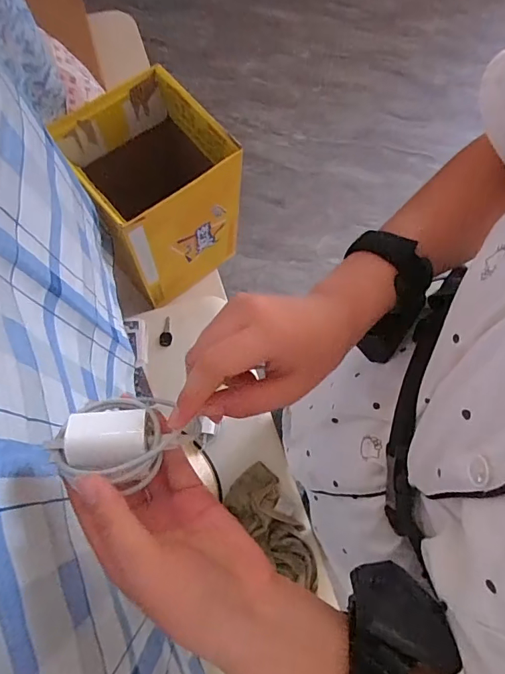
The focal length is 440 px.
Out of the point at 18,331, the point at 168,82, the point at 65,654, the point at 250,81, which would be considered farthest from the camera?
the point at 250,81

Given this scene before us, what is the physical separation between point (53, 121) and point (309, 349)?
0.603m

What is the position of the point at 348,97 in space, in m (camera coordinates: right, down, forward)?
(0.334, -0.833, 1.536)

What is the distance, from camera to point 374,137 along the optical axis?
1505 millimetres

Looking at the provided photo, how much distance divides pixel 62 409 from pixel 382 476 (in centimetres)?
25.6

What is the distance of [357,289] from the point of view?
0.302 metres

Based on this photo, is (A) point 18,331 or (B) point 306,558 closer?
(A) point 18,331

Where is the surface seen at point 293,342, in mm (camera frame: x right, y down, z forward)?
(24, 3, 256)

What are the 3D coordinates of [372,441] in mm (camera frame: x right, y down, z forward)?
(91, 79, 336)

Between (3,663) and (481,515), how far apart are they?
21.8 centimetres

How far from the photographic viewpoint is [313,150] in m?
1.489

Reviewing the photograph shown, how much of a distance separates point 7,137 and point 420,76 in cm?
163.6

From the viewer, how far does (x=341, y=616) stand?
0.256 meters

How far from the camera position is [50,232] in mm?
411

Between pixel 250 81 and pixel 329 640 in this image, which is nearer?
pixel 329 640

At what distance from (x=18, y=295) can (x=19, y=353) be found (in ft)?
0.218

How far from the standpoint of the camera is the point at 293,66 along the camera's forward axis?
1.542 m

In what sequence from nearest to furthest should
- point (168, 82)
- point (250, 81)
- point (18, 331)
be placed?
point (18, 331)
point (168, 82)
point (250, 81)

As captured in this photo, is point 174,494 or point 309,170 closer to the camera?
point 174,494

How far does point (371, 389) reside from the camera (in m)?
0.353

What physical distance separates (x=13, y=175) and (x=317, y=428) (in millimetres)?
327

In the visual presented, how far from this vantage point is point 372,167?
1.477 metres

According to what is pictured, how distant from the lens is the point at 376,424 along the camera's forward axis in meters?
0.338
